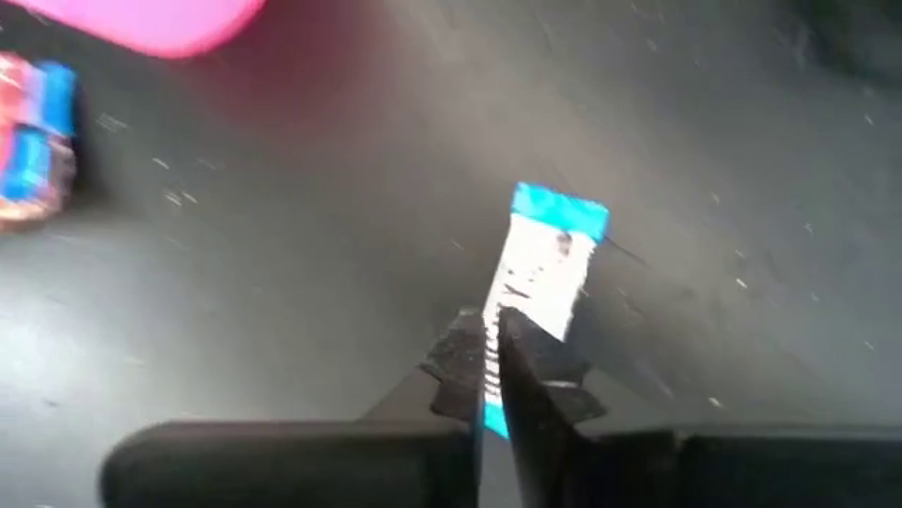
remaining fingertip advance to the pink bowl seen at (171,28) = 11.9 cm
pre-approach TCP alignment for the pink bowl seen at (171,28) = 13.1 cm to the left, 7.7 cm up
